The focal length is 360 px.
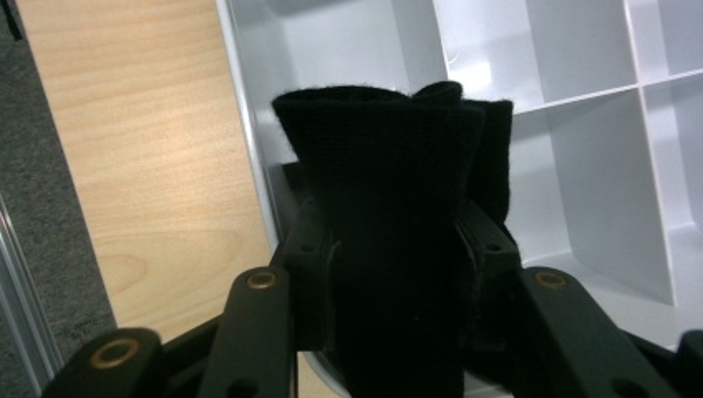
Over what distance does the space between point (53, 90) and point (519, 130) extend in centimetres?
21.6

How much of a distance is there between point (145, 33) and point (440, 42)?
133mm

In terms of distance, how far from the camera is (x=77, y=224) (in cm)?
75.1

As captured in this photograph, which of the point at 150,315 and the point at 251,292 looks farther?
the point at 150,315

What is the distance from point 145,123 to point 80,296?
0.815m

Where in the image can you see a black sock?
[390, 208]

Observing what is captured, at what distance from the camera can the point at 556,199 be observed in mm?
172

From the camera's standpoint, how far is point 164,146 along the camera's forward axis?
167mm

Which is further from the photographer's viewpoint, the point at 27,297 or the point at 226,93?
the point at 27,297

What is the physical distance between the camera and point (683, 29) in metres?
0.161

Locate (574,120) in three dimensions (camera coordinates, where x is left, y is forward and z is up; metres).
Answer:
(-0.093, 0.149, 0.033)

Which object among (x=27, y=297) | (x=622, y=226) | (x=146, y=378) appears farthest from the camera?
(x=27, y=297)

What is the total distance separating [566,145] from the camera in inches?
6.25

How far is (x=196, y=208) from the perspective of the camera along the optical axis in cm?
16.9

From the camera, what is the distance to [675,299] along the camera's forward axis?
120mm

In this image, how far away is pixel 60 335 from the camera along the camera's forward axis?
78.3 cm

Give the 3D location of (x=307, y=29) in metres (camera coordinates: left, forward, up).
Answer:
(0.020, 0.164, 0.078)

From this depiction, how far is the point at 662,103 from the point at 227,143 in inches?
8.14
